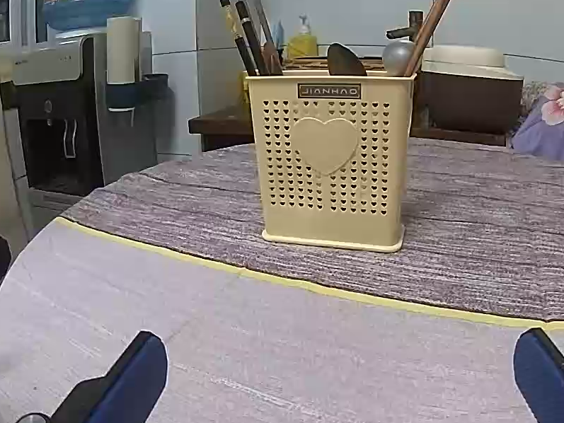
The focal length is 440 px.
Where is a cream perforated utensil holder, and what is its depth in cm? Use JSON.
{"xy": [332, 163], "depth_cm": 37.0}
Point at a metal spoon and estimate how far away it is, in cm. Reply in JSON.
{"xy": [395, 56], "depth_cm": 37.4}
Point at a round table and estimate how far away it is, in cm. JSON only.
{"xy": [339, 390], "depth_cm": 23.3}
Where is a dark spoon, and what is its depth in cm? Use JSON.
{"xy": [345, 59], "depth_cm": 37.6}
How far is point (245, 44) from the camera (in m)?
0.361
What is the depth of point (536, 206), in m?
0.486
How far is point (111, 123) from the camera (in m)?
0.999
